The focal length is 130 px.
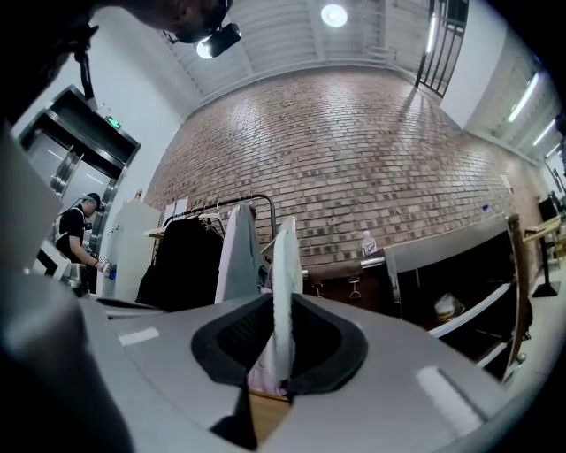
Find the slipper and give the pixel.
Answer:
(283, 293)

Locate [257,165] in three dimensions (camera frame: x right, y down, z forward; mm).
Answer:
(-253, -573, 1180)

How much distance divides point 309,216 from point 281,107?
67.69 inches

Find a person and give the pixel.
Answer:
[75,240]

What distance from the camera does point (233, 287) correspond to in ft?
1.265

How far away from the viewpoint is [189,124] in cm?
228.1

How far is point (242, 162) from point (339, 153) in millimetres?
920

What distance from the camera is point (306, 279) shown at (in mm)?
375

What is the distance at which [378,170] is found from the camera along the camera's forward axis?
887mm

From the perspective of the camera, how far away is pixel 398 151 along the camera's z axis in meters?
0.896

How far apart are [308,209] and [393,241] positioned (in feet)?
1.997

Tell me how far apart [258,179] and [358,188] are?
808 millimetres

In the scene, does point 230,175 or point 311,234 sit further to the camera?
point 230,175

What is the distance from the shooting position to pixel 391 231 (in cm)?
73.1

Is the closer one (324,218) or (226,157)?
(324,218)

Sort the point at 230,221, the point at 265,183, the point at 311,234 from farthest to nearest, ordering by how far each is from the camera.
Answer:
the point at 265,183 → the point at 311,234 → the point at 230,221

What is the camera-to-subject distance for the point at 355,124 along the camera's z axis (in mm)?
1108

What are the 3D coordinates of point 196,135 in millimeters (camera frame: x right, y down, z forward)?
(-1557, -1598, 1849)

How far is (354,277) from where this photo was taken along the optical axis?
32.9cm
